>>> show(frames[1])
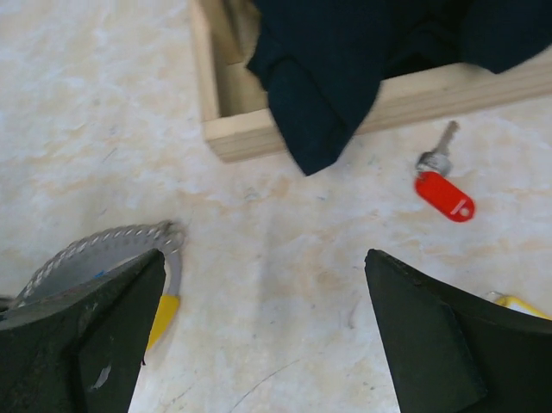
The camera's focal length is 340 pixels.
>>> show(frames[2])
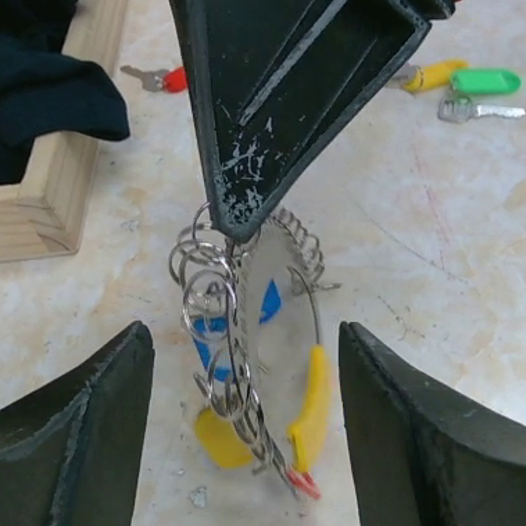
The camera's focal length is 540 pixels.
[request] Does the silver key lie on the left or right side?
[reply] Right
